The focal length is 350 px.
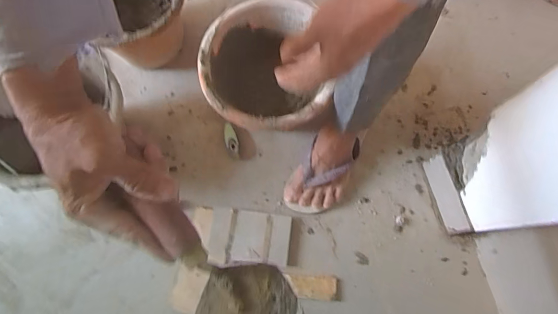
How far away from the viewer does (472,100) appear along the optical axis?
75.6 cm

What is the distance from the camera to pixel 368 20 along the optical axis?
282 mm

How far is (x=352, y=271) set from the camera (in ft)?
2.182

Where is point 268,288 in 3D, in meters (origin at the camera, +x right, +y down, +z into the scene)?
(-0.009, 0.118, 0.313)

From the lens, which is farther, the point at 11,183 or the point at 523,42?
the point at 523,42

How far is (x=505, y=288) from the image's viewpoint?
23.61 inches

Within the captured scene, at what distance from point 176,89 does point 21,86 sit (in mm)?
546

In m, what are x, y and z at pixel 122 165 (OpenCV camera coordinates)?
(-0.117, 0.007, 0.259)

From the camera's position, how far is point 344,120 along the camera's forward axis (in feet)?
1.943

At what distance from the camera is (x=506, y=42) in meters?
0.785

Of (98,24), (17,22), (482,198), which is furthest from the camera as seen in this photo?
(482,198)

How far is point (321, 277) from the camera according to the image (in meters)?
0.660

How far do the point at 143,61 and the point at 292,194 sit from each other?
0.449 metres

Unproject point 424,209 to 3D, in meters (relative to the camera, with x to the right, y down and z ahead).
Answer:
(0.291, 0.105, 0.693)

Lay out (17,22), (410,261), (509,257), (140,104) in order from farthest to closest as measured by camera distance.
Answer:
(140,104), (410,261), (509,257), (17,22)

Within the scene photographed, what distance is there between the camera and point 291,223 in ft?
2.243

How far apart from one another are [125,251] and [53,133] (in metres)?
0.503

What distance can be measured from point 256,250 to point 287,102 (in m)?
0.301

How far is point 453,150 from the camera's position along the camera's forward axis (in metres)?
0.620

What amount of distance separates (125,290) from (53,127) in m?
0.507

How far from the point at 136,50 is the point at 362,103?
52.5 centimetres

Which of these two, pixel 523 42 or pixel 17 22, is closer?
pixel 17 22
